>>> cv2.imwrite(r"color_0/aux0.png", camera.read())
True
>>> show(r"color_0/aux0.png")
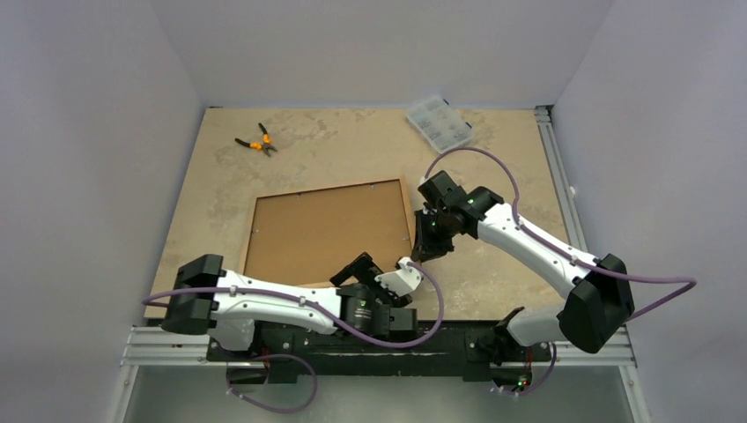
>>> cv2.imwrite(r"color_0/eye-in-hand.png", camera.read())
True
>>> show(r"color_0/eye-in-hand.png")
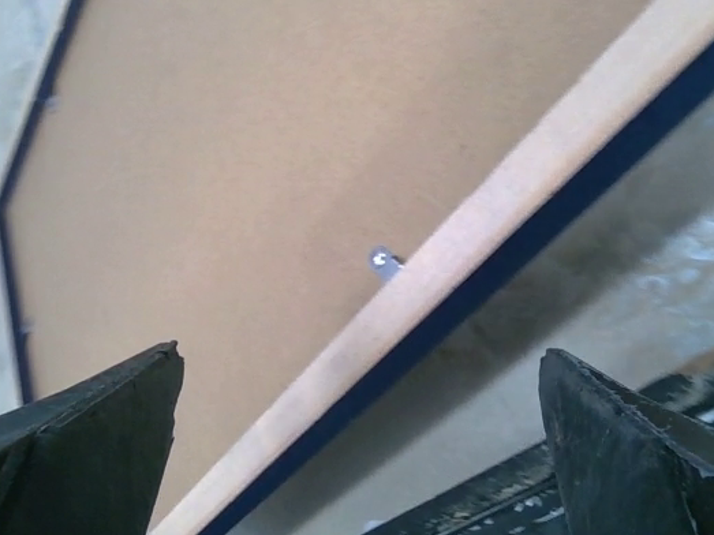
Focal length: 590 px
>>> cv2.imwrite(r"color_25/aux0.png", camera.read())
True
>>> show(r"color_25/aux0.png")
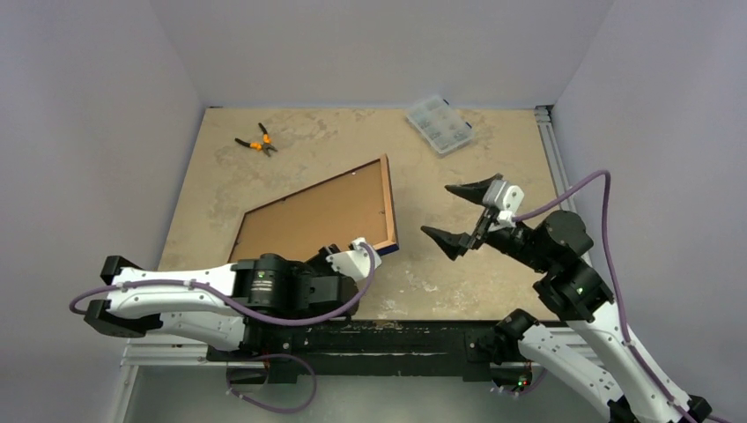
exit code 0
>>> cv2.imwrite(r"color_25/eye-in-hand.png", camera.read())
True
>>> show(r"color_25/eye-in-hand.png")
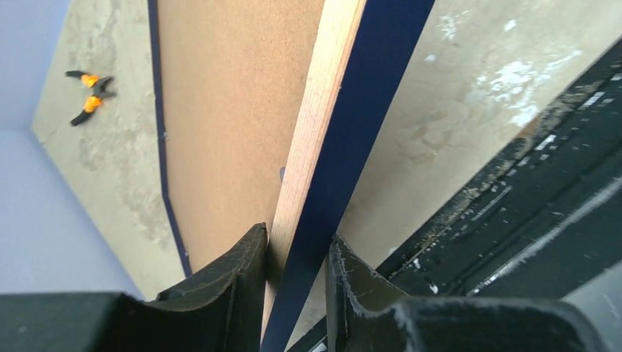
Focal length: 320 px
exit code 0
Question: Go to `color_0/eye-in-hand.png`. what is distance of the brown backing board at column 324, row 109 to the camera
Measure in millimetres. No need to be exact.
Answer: 278 millimetres

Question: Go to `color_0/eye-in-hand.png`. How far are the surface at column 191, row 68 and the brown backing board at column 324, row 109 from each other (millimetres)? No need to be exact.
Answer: 105 millimetres

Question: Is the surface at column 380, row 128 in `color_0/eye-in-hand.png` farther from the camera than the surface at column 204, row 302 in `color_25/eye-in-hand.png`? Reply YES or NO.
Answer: YES

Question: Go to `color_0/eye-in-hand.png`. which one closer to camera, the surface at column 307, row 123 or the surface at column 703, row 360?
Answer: The surface at column 703, row 360

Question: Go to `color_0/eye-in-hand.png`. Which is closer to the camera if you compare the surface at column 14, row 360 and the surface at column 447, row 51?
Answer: The surface at column 447, row 51

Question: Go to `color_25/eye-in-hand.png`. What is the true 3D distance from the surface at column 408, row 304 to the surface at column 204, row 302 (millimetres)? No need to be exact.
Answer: 44 millimetres

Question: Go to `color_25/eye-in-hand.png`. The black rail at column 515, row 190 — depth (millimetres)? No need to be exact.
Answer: 291 millimetres

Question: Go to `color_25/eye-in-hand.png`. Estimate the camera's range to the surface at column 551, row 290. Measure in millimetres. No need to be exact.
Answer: 282 millimetres

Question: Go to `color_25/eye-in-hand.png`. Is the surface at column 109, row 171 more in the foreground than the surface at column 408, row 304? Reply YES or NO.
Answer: NO

